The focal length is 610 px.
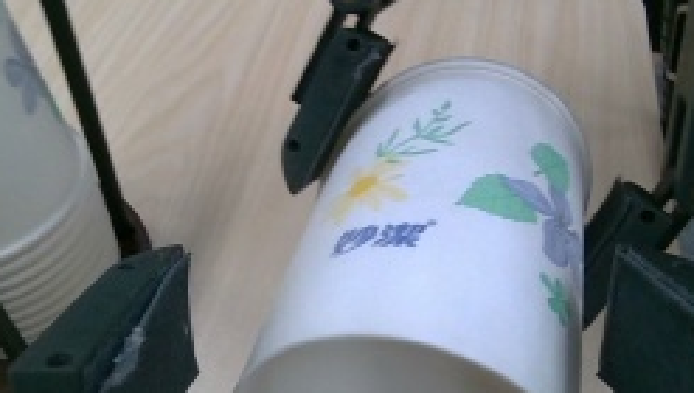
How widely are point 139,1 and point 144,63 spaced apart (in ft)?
0.203

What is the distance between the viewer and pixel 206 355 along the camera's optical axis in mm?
220

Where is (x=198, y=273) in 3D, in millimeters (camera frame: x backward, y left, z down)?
(-244, 60, 31)

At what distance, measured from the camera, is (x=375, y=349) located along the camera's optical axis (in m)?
0.067

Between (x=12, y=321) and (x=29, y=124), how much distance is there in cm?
5.7

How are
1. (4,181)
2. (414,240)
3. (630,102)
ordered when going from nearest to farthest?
(414,240) < (4,181) < (630,102)

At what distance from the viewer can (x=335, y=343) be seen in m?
0.068

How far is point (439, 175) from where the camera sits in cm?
8.9

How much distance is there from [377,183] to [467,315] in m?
0.044

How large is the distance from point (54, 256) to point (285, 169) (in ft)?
0.290

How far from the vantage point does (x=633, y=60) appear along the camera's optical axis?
1.274 feet

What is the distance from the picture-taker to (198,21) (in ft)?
1.200

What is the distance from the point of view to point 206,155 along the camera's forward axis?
290 mm

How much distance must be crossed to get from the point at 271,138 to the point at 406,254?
0.768ft

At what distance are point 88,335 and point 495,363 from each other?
56 mm

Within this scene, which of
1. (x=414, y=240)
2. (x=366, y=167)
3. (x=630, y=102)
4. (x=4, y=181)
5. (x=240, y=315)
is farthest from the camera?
(x=630, y=102)

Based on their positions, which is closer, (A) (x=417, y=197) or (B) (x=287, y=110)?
(A) (x=417, y=197)

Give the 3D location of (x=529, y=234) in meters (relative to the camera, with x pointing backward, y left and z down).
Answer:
(-0.083, -0.025, 0.005)

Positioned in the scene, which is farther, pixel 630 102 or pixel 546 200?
pixel 630 102

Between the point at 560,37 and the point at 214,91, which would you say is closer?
the point at 214,91

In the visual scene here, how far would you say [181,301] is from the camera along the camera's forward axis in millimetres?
110

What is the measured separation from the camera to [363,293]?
72mm

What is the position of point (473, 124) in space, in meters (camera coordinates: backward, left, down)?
(-0.108, -0.022, -0.012)
